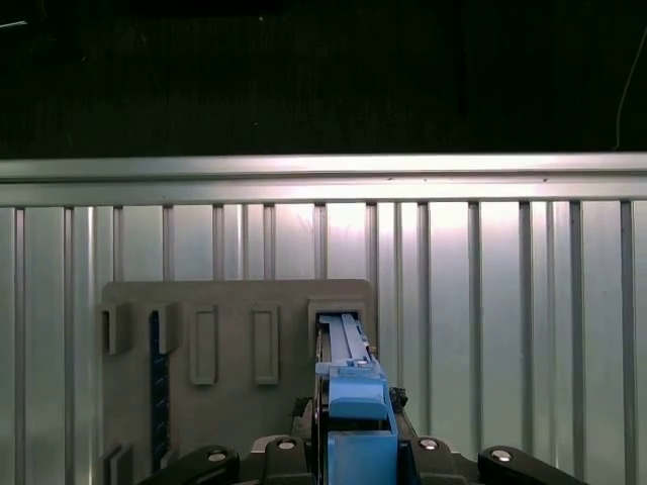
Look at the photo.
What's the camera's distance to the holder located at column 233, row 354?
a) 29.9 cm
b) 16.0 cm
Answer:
a
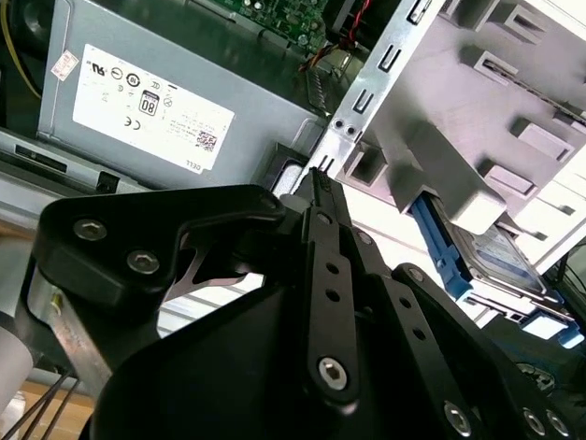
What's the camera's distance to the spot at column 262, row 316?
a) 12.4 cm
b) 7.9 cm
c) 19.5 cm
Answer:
b
